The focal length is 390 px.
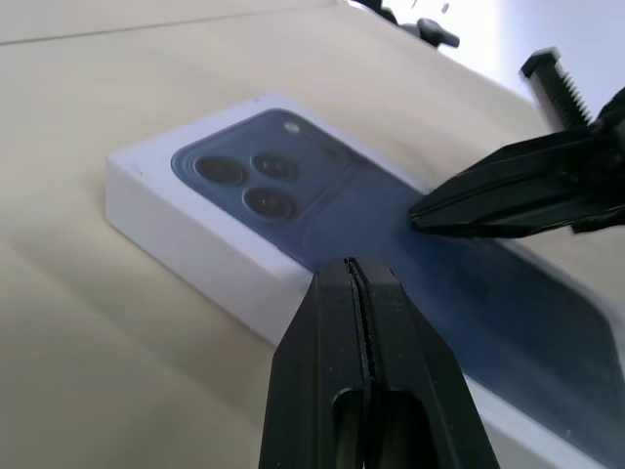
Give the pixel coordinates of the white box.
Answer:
(186, 239)

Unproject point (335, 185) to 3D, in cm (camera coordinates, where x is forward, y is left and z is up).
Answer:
(14.3, -0.8, 1.9)

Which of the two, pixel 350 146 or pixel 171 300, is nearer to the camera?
pixel 171 300

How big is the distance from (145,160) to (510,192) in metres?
0.122

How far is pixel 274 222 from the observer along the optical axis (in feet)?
0.383

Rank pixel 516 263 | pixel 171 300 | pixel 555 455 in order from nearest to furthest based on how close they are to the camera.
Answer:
pixel 555 455
pixel 171 300
pixel 516 263

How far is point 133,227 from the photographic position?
4.84 inches

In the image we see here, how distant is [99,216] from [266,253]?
74 mm

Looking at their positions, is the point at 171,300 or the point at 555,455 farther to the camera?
the point at 171,300

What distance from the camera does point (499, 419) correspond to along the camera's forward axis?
9.6cm

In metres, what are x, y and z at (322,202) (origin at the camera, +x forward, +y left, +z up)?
(0.133, -0.003, 0.012)

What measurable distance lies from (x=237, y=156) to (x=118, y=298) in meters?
0.060

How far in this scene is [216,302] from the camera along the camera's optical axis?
12.2 cm

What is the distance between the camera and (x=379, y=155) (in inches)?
6.85

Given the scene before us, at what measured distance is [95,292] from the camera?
0.390 feet

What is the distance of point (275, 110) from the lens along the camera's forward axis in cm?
16.6

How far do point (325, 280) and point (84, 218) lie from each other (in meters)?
0.103

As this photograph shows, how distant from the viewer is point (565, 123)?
0.159m
